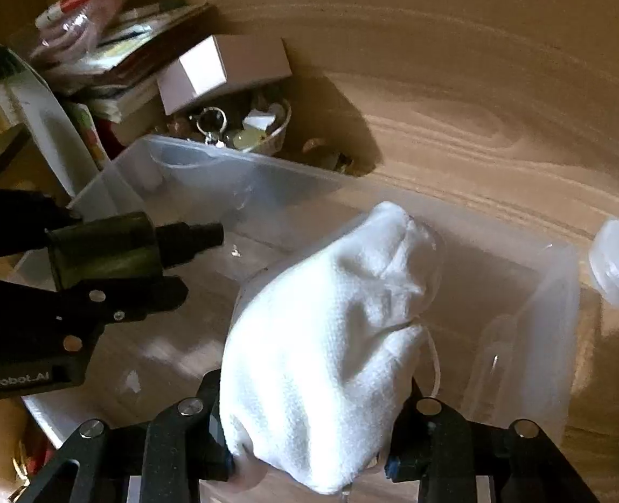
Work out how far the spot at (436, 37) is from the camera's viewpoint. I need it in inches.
6.6 in.
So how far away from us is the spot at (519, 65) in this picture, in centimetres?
15.3 cm.
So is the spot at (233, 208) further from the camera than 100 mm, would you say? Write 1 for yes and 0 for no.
1
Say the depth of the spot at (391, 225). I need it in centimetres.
9.2 cm.
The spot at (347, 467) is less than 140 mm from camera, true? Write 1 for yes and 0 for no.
1
